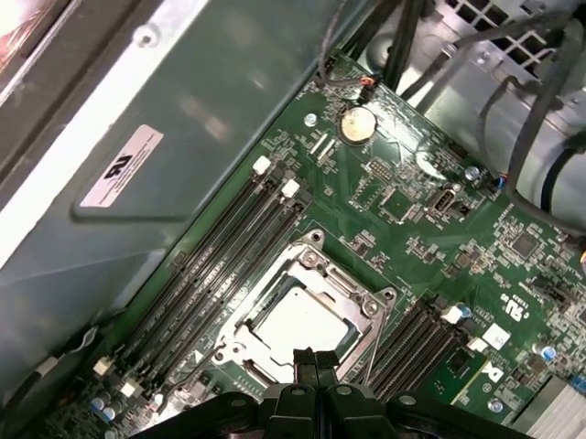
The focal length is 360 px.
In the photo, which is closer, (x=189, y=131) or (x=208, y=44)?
(x=208, y=44)

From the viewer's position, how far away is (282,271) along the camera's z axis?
216mm

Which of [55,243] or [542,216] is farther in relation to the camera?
[542,216]

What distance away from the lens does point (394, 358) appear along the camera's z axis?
215 millimetres

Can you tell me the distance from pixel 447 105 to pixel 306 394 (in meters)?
0.199

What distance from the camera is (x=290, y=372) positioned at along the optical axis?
21.3 centimetres

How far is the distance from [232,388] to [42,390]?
102 mm

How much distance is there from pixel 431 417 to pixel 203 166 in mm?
137

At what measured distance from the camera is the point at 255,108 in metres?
0.178

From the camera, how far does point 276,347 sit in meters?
0.213

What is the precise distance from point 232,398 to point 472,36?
238 millimetres

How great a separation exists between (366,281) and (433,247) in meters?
0.045

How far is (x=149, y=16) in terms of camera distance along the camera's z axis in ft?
0.226

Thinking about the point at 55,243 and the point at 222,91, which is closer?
the point at 55,243

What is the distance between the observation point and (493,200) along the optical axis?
0.215 meters

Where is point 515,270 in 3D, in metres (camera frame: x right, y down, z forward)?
(0.134, 0.028, 0.215)

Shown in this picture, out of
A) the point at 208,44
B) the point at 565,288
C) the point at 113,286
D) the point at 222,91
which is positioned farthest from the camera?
the point at 565,288

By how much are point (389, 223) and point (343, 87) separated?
8.6 cm

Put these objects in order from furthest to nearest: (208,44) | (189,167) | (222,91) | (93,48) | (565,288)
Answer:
1. (565,288)
2. (189,167)
3. (222,91)
4. (208,44)
5. (93,48)

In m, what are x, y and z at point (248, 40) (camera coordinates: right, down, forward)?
(-0.015, -0.062, 0.121)

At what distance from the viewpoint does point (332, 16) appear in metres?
0.178

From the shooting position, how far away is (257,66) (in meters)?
0.144

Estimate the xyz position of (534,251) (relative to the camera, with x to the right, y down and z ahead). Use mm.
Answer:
(145, 16, 215)
